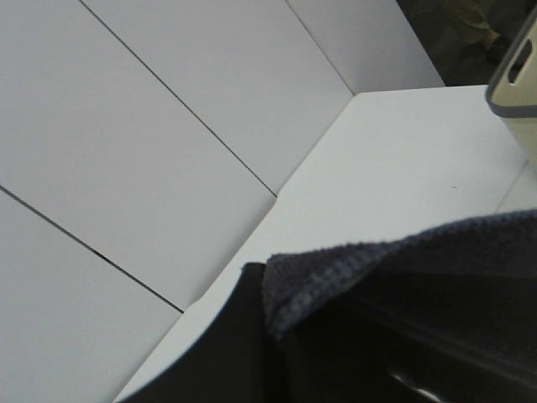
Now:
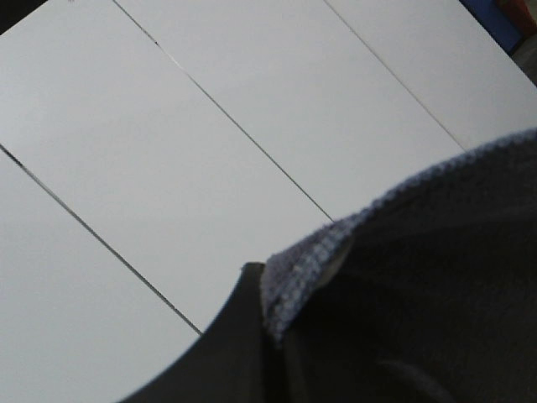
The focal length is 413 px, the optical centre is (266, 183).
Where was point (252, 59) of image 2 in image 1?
out of view
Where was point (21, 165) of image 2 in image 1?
out of view
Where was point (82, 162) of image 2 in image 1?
out of view
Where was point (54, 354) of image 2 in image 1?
out of view
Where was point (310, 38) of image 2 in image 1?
out of view
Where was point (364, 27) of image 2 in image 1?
out of view
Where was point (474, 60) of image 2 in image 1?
out of view
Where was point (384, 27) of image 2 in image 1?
out of view
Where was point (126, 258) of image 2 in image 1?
out of view
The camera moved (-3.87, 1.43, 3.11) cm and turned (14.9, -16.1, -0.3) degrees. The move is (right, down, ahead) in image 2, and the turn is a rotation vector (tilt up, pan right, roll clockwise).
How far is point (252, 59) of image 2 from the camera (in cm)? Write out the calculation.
Same point in image 1: out of view, so can't triangulate
Depth ≈ 97.8 cm
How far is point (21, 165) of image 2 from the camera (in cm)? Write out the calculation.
Same point in image 1: out of view, so can't triangulate
Depth ≈ 83.3 cm
